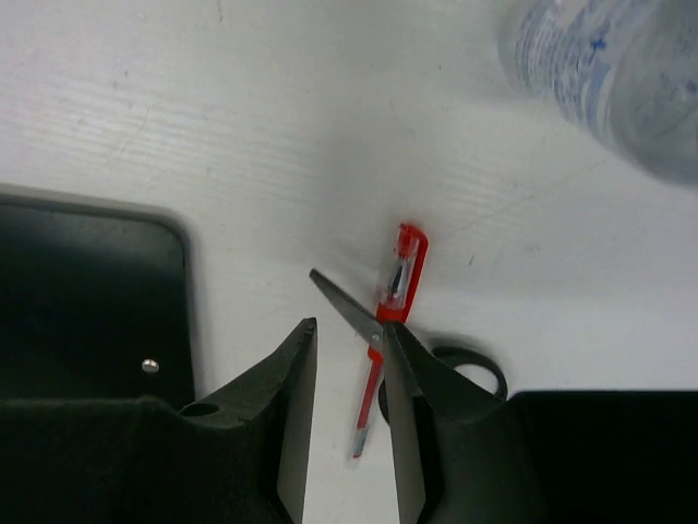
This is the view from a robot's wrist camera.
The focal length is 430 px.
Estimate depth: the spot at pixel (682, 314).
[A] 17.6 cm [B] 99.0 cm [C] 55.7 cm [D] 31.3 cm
[A] 17.6 cm
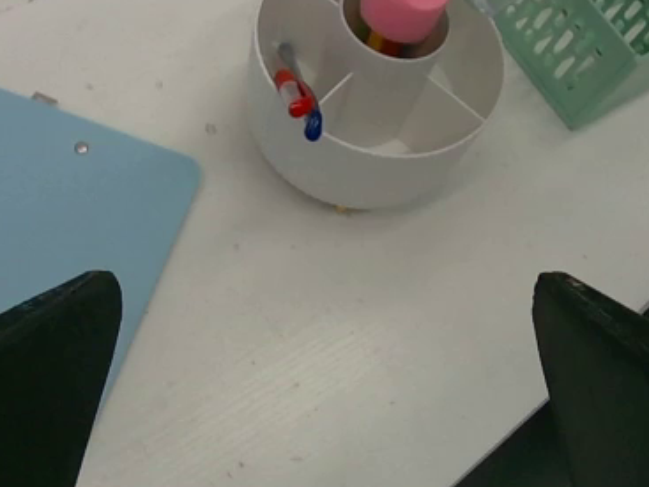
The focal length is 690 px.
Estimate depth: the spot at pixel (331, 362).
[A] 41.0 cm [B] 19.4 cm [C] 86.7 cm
[A] 41.0 cm
